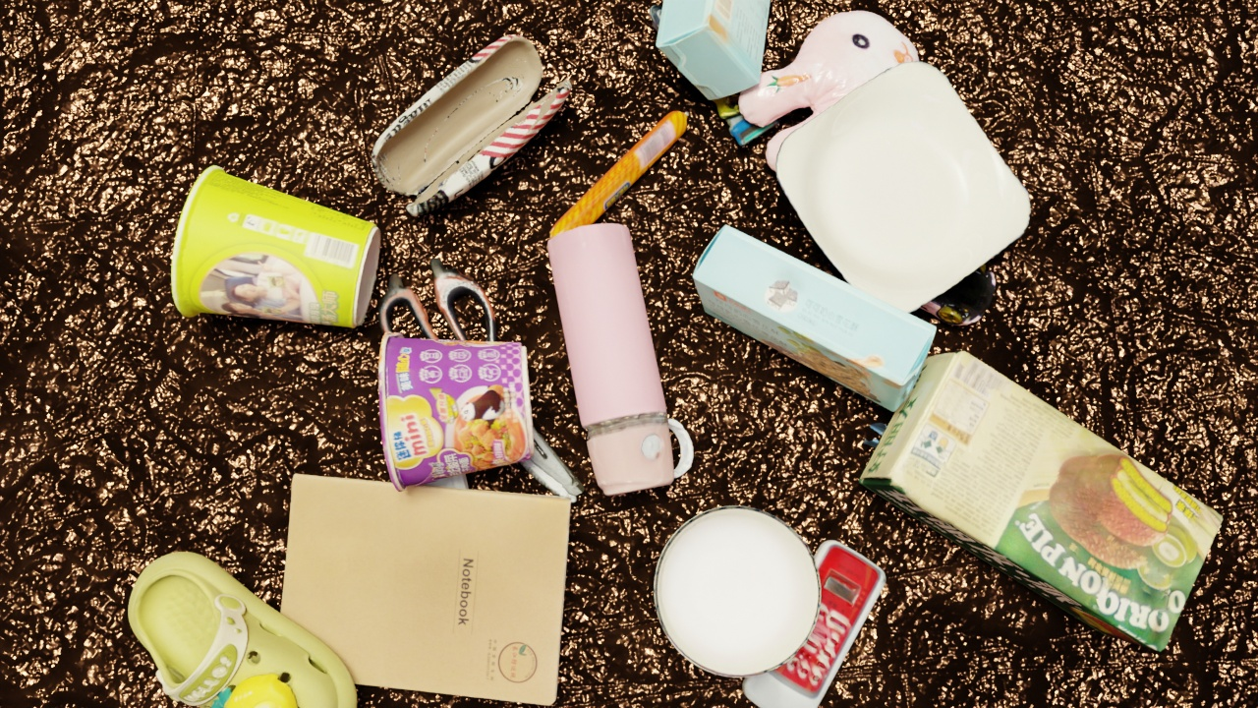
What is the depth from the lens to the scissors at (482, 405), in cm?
69.7
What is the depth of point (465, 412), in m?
0.587
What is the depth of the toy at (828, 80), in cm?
72.8
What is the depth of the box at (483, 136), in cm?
70.4
